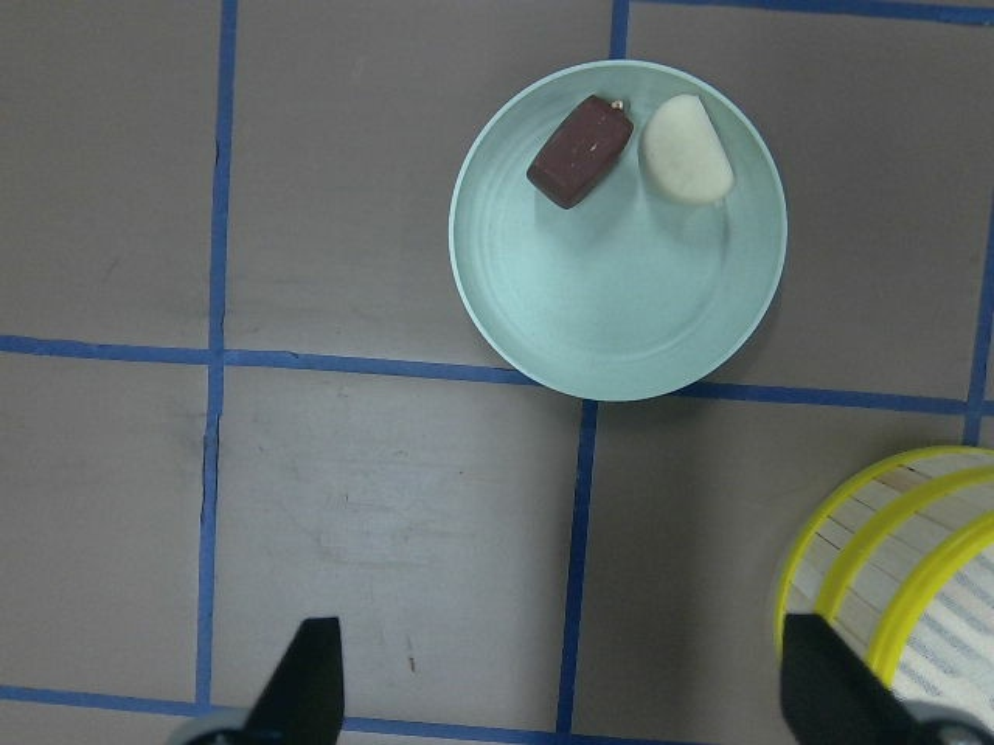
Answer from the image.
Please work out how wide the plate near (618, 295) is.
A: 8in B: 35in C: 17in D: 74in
A
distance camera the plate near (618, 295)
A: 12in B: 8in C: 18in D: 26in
C
